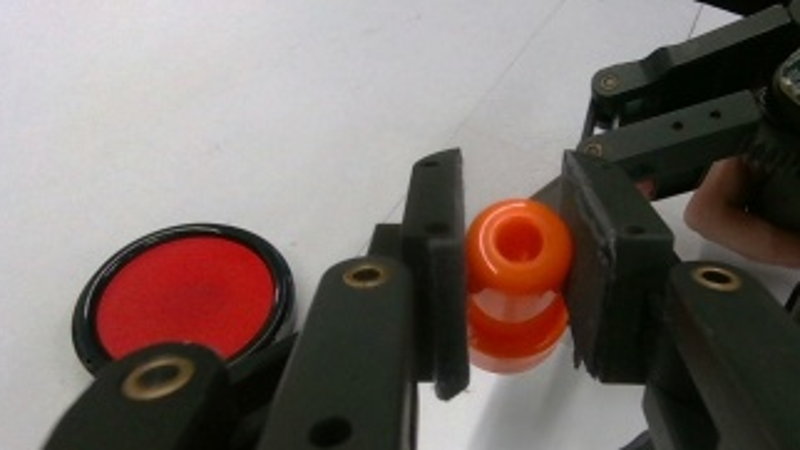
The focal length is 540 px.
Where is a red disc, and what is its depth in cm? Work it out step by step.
Location: (190, 292)
Edge pixels: (103, 295), (272, 299)
Apparent size = √((272 − 103)² + (299 − 295)²) = 169 px
Actual size ≈ 5.4 cm
Depth = focal length × actual size / apparent size = 540 × 5.4 / 169 = 17.3 cm
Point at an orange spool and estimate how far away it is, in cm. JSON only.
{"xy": [520, 244], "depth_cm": 10.6}
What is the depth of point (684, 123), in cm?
14.4
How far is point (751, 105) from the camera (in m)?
0.14
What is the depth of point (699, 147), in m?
0.15
